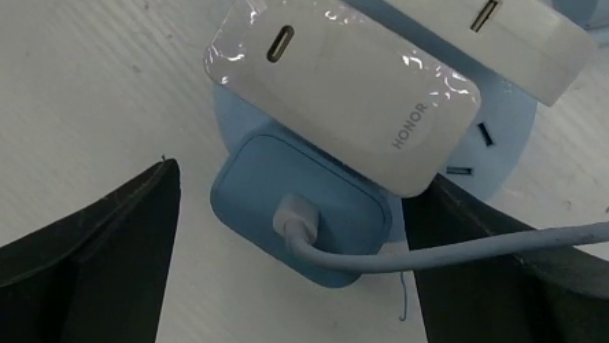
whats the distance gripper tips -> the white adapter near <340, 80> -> Approximately 4.6 centimetres
